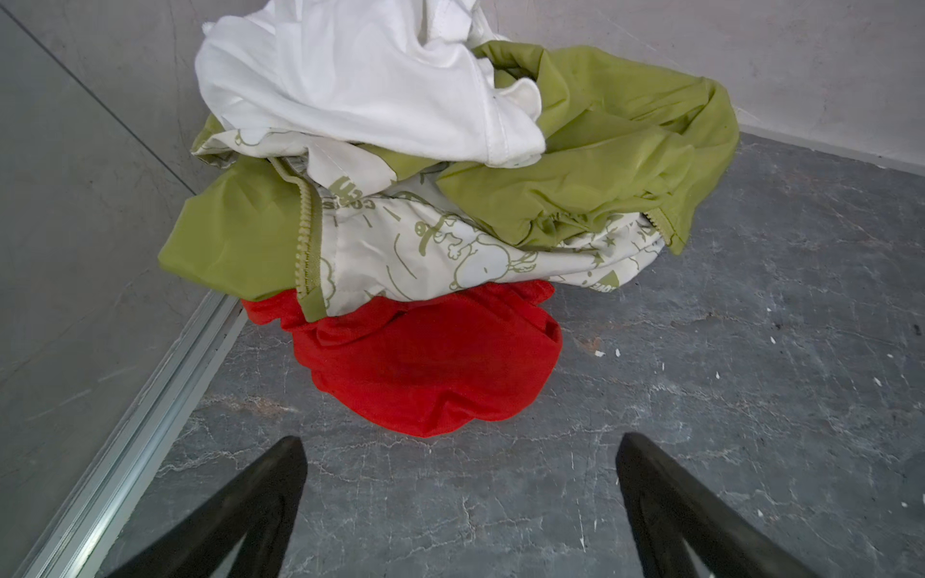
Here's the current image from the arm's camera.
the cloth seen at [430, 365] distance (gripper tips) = 3 in
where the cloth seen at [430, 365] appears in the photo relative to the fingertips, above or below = above
